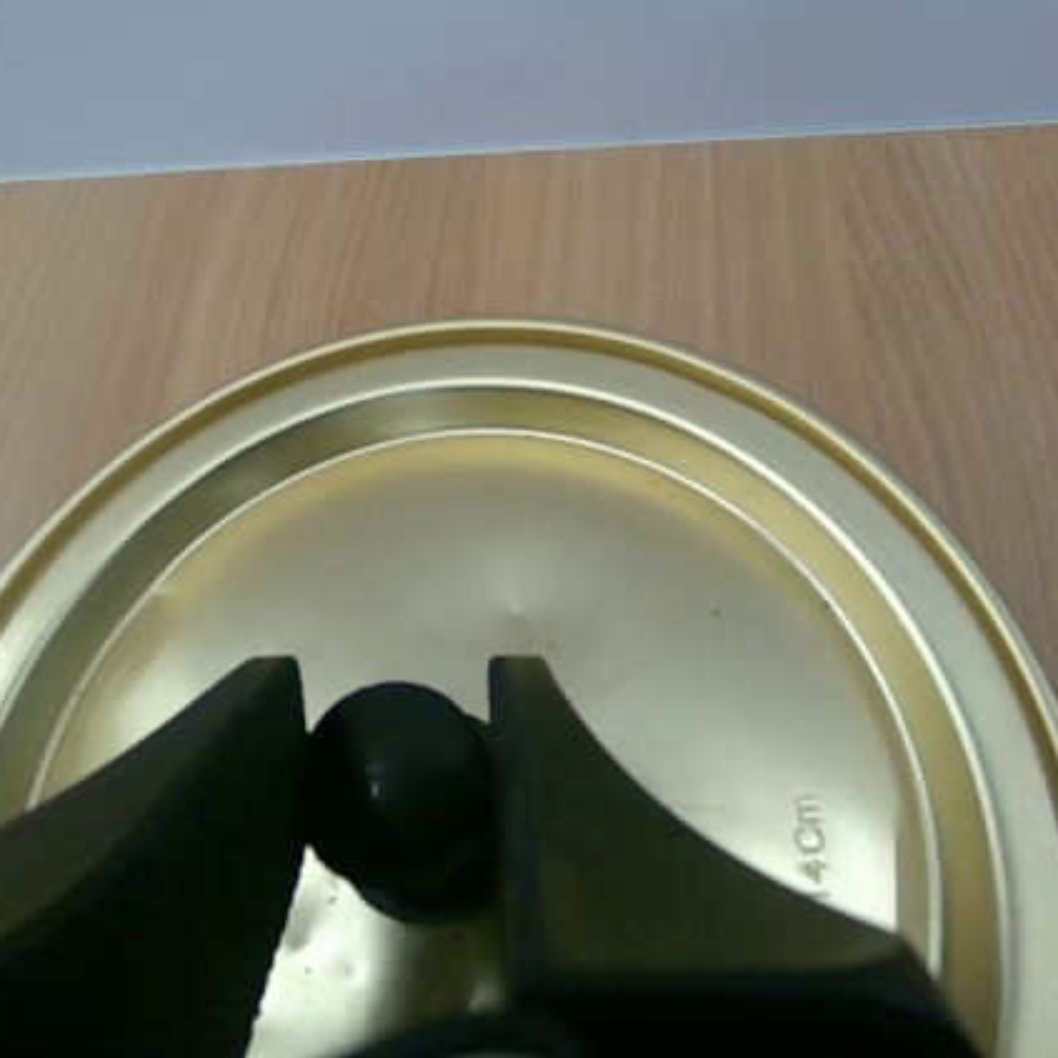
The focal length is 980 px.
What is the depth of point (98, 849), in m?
0.073
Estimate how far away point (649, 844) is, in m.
0.071
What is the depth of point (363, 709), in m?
0.116
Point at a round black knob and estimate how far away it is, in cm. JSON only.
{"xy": [403, 799], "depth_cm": 10.9}
